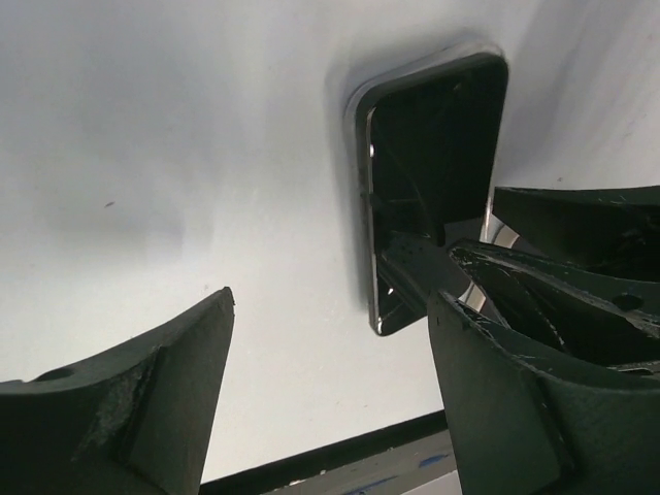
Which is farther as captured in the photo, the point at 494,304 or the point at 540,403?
the point at 494,304

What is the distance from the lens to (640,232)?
7.60 inches

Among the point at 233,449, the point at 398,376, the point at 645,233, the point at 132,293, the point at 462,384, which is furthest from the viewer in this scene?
the point at 398,376

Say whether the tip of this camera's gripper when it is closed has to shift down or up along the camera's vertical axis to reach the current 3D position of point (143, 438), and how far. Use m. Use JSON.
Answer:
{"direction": "down", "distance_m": 0.020}

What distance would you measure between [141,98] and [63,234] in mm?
55

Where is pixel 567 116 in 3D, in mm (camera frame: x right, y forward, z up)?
(135, 229, 77)

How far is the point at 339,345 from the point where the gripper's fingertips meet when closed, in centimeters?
11.5

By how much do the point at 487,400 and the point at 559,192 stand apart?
161 millimetres

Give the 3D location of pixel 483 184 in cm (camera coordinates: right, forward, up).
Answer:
(7.5, 20.2, 3.4)

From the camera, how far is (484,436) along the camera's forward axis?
93 mm

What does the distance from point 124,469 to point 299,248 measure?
0.422ft

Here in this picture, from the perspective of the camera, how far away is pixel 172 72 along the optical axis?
126 mm

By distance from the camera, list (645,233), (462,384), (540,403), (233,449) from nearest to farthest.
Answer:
(540,403) → (462,384) → (645,233) → (233,449)

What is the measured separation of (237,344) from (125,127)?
123 millimetres

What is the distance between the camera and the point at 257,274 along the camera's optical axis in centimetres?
19.0

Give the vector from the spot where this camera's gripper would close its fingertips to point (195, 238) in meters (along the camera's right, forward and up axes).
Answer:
(-0.054, 0.014, 0.023)

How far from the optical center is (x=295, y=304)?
8.44 inches

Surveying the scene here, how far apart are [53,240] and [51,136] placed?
0.123 ft

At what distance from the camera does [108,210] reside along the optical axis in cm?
14.1

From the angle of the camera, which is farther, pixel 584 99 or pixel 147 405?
pixel 584 99

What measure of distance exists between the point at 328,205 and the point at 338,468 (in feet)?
0.93

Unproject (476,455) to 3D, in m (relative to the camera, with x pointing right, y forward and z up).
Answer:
(0.035, 0.098, -0.050)

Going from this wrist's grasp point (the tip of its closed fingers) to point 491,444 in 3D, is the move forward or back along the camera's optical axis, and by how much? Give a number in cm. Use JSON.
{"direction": "back", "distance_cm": 6.0}

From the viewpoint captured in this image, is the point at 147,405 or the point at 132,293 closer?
the point at 147,405

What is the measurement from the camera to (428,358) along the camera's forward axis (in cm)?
32.4

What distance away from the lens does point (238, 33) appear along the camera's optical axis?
0.13m

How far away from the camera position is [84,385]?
6.6 cm
